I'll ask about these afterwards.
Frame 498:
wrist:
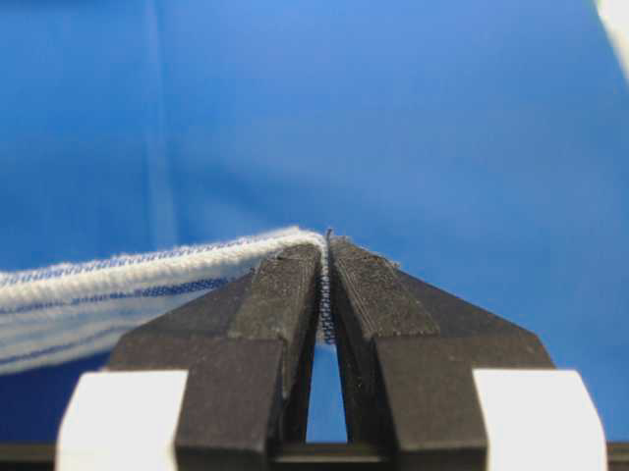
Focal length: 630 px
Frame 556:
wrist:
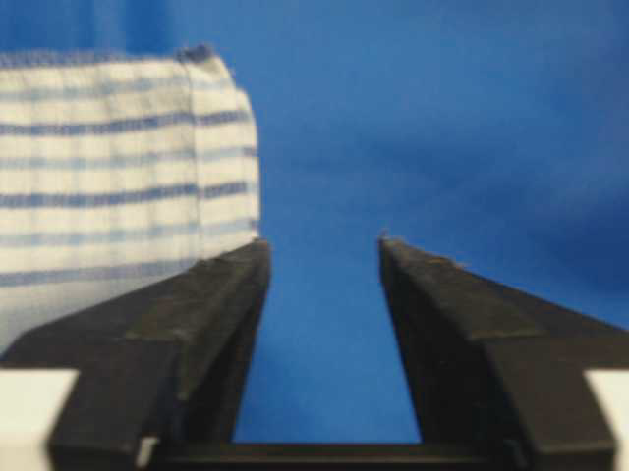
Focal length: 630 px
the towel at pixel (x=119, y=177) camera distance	22 cm
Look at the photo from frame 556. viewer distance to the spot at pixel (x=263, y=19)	27 cm
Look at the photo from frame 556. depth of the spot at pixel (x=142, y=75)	24 cm
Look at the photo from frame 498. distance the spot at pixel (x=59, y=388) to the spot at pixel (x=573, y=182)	26 cm
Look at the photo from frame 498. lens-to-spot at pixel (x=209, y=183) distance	30 cm
